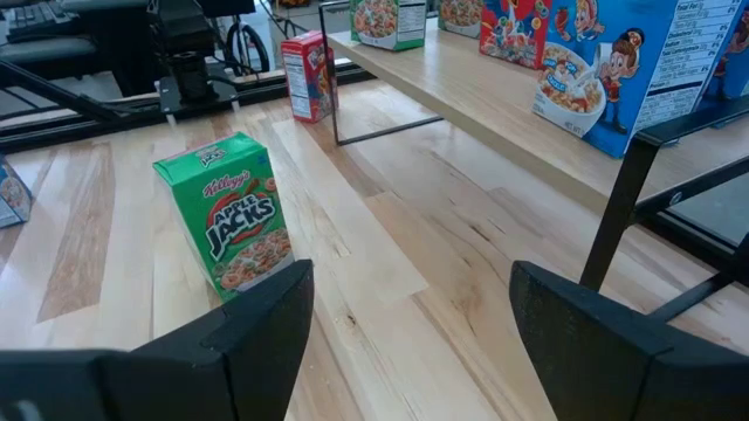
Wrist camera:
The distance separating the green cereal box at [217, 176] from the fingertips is 20.5 centimetres.
